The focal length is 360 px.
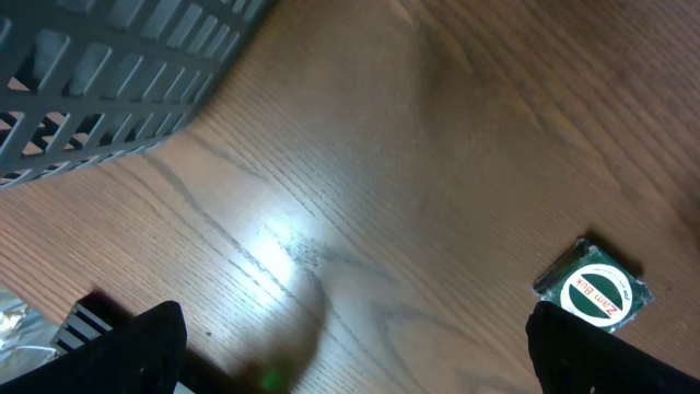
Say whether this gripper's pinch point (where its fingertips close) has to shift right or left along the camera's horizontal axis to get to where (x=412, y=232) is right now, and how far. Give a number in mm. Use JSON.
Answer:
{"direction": "right", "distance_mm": 56}

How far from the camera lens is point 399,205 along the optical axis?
319 mm

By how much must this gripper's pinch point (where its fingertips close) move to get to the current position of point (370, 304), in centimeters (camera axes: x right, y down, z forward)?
(1.8, 6.9, 24.4)

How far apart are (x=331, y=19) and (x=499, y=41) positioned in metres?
0.139

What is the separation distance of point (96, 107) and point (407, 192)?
0.230 meters

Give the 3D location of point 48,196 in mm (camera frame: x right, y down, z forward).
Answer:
(-300, -1, 346)

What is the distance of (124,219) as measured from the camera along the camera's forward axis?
34.4 centimetres

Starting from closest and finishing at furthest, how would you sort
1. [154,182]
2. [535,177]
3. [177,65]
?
[177,65] < [535,177] < [154,182]

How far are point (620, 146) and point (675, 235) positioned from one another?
0.095 meters

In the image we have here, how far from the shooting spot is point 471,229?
1.043 ft

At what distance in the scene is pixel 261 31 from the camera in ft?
0.987

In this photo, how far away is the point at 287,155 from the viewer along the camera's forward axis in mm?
319

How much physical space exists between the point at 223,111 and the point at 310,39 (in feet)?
0.323

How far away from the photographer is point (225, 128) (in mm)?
319

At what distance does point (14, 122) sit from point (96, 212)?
0.747 feet

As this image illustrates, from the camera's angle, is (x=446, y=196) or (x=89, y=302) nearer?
(x=446, y=196)

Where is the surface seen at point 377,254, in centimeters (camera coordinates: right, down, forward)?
(2.3, 5.2, 33.0)

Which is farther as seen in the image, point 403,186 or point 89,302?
point 89,302

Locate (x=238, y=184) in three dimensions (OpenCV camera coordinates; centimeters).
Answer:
(-10.5, -1.2, 32.8)

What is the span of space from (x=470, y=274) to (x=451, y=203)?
0.228 feet

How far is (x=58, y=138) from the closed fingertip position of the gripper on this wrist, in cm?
16.8

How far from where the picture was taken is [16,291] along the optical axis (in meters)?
0.371

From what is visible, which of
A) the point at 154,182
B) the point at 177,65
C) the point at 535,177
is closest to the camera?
the point at 177,65

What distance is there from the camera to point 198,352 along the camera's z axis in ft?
1.202

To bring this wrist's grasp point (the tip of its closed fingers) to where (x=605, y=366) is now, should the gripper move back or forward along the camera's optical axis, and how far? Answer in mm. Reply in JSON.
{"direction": "back", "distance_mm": 31}

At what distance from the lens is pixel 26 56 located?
126 millimetres
